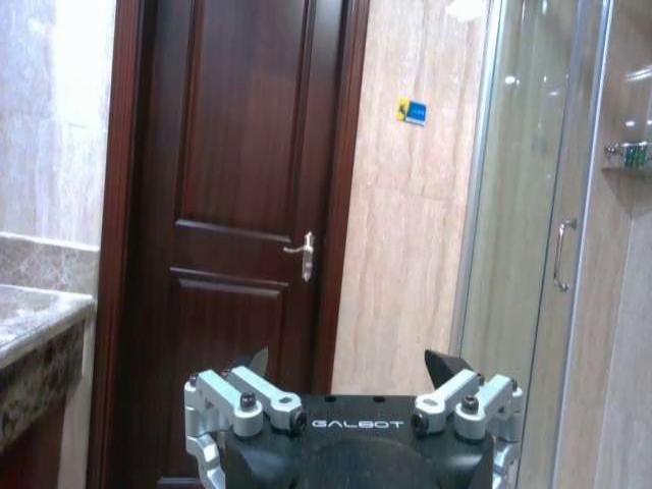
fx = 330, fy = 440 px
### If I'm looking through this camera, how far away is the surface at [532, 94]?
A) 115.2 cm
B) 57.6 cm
A)

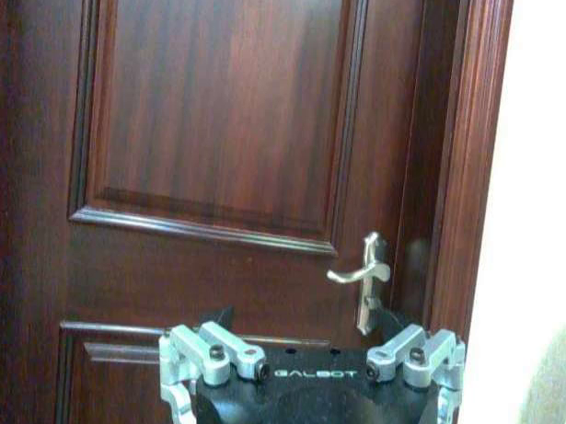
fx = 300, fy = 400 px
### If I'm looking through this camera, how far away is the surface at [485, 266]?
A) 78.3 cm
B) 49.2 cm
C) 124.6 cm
B)

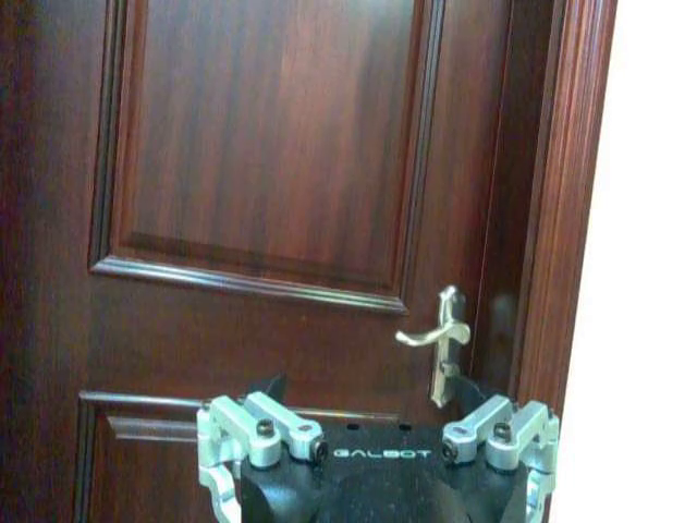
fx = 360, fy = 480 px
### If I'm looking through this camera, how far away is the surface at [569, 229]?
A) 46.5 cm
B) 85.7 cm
A)

